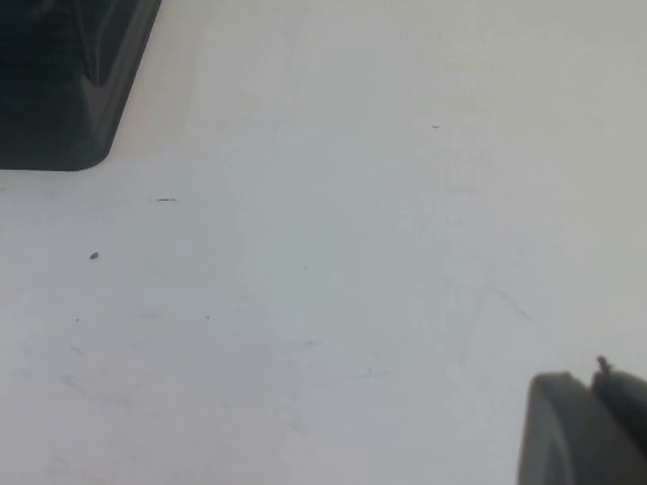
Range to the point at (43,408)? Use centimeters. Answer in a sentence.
Its depth is about 27cm.
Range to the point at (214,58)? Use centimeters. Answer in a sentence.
Its depth is about 48cm.
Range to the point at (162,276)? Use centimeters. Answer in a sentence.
Its depth is about 33cm.
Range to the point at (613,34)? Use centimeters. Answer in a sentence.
Its depth is about 51cm.
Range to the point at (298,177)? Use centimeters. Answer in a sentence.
Its depth is about 39cm.
